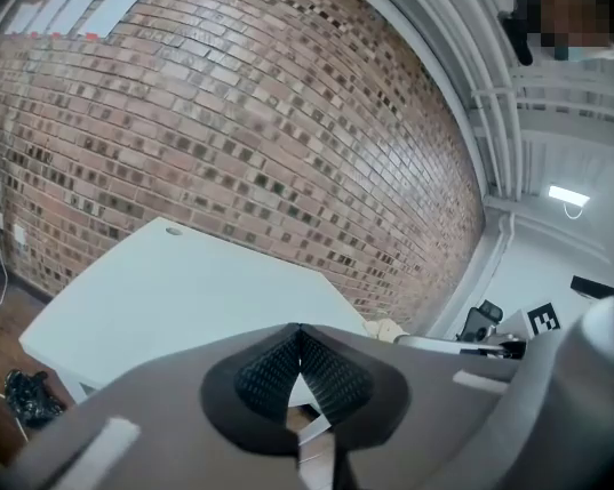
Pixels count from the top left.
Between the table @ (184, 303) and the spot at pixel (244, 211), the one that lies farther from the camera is the spot at pixel (244, 211).
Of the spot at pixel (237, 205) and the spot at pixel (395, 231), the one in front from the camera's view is the spot at pixel (237, 205).
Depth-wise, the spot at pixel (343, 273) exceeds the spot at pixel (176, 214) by 0.48 m.
